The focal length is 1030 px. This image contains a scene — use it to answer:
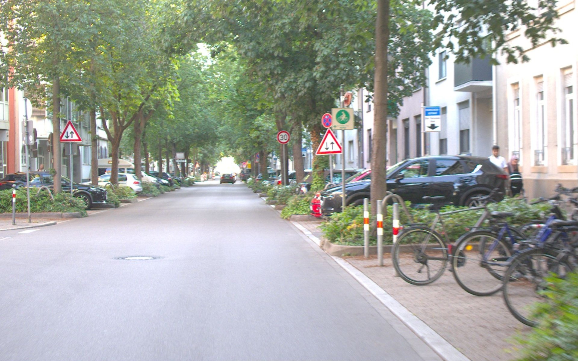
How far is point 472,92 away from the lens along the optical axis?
36.7m

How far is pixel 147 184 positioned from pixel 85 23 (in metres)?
31.2

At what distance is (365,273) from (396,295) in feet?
7.88

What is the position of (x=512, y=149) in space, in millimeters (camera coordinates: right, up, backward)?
(6943, 854, -31766)

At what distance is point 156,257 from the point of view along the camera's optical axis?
16.7 meters

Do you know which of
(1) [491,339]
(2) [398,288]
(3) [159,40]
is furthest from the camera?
(3) [159,40]

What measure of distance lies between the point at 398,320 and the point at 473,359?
2.15m

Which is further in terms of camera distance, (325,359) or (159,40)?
(159,40)

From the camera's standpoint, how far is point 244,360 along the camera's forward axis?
8.04 m

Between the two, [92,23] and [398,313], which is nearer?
[398,313]

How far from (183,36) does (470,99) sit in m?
11.6

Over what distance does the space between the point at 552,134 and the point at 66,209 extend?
51.0ft

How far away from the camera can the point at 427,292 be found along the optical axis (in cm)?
1224

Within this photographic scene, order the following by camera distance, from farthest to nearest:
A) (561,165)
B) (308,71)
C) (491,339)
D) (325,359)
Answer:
(308,71) > (561,165) > (491,339) > (325,359)

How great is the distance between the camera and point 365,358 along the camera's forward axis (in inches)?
324

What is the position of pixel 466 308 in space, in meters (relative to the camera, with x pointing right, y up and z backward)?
(1.87, -1.36, -10.74)

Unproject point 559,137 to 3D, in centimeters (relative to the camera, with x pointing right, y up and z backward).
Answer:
(710, 102, -2692)

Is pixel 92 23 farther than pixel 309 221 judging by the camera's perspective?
Yes

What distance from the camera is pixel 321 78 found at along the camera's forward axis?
2952cm

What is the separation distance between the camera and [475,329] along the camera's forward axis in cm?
938

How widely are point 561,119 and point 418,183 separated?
17.7ft

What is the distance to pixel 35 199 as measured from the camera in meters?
33.5

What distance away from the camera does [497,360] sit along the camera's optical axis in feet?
26.3
